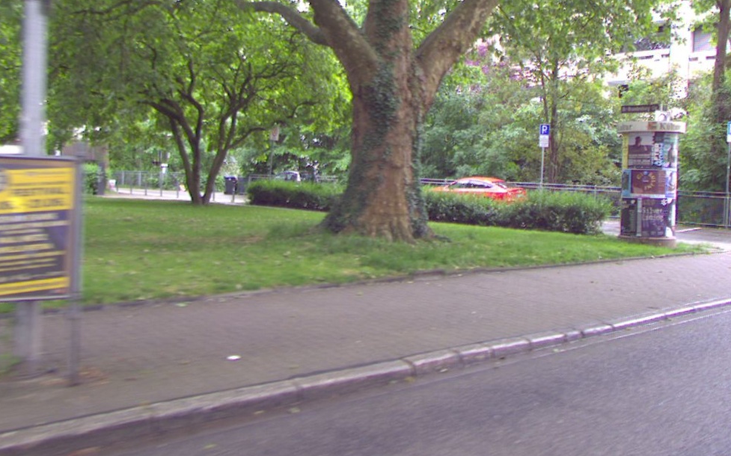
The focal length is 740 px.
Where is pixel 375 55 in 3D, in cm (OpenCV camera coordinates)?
(16, -277, 1228)

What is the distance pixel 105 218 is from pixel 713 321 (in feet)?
42.7

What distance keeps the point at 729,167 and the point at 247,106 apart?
1799 cm

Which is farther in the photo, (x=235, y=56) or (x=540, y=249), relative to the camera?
(x=235, y=56)

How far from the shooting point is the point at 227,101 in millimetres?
31852

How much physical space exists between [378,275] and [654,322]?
11.3ft

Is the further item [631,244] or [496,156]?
[496,156]

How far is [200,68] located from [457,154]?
13495 millimetres

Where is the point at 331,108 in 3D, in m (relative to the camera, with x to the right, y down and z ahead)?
(-1.22, -4.14, 26.36)

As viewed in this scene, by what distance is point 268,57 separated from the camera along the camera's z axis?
27.3 m

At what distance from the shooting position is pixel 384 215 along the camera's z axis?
12.8 metres

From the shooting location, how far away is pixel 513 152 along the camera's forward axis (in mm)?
34999

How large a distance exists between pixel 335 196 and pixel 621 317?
18.9 ft

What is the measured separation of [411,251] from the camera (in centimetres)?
1150

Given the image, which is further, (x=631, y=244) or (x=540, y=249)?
(x=631, y=244)

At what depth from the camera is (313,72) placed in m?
25.9

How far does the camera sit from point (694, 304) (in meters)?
9.83

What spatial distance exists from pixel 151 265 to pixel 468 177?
72.0 feet

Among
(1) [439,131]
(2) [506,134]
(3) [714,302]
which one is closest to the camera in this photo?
(3) [714,302]

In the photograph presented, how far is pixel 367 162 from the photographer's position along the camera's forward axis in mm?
12825

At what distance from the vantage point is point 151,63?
75.8 ft

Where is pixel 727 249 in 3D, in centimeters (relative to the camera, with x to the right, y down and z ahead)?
(829, 46, 1752)

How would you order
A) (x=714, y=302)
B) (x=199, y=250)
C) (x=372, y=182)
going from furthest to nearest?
(x=372, y=182)
(x=199, y=250)
(x=714, y=302)
